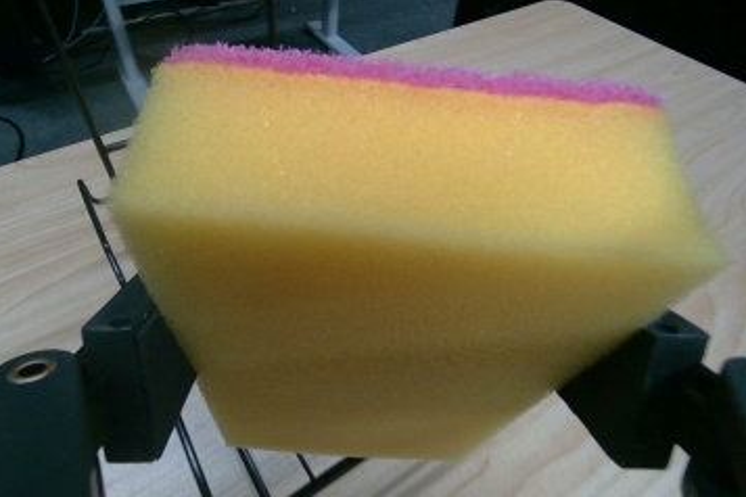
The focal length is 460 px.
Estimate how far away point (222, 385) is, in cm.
8.2
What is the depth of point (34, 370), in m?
0.066
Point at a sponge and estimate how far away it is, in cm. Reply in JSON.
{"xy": [412, 230], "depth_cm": 4.4}
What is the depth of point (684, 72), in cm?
44.3
